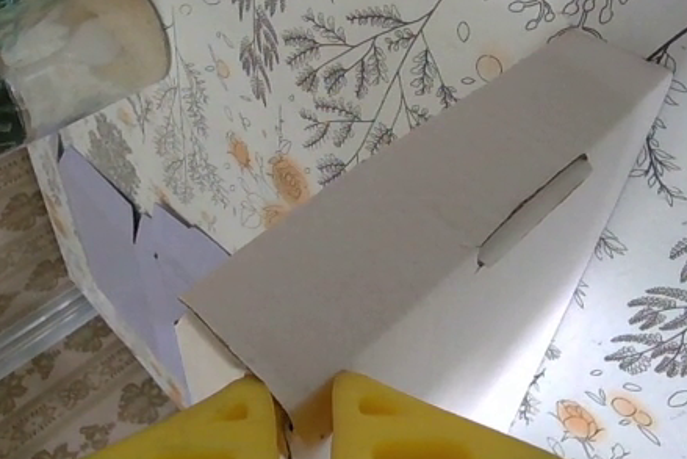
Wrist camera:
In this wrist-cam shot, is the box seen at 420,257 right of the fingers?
Yes.

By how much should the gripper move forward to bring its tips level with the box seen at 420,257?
Approx. 19 millimetres.

